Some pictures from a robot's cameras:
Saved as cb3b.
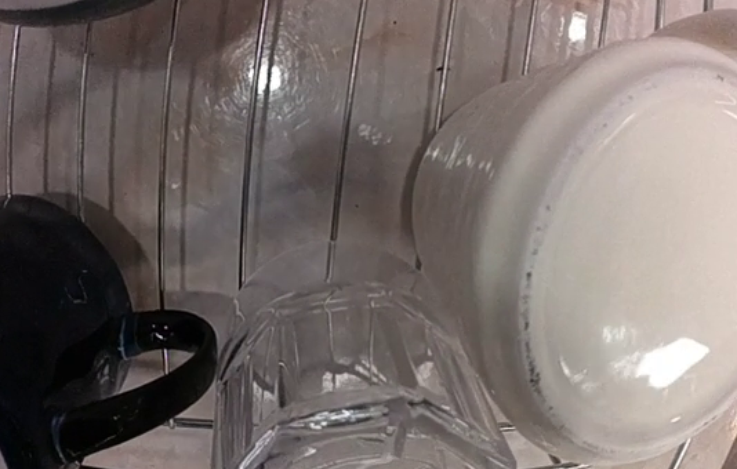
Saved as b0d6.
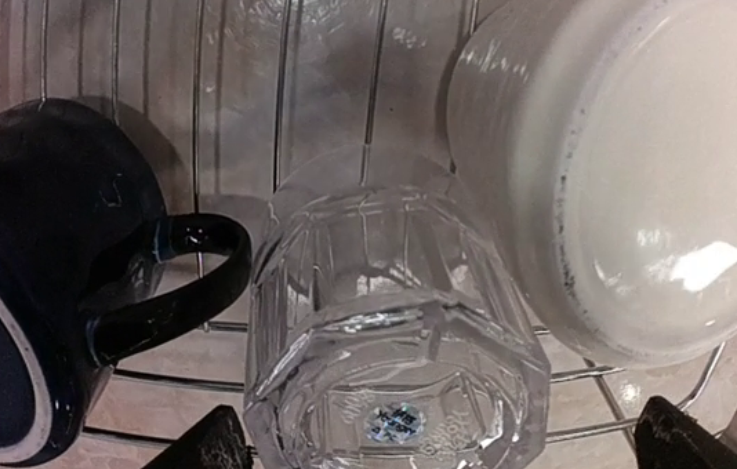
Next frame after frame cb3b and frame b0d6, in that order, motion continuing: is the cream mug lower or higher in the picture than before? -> higher
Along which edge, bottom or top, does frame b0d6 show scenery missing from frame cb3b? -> bottom
